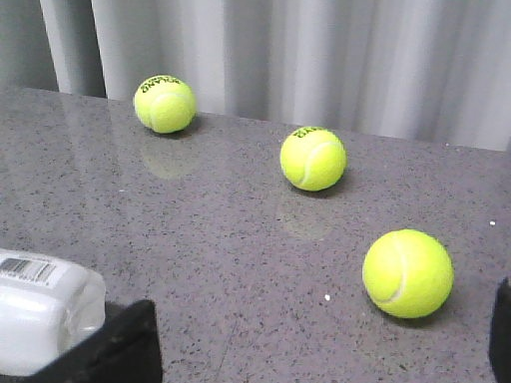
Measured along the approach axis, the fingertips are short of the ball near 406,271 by 21cm.
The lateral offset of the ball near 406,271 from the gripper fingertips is 6cm right.
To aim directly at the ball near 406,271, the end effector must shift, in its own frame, down.
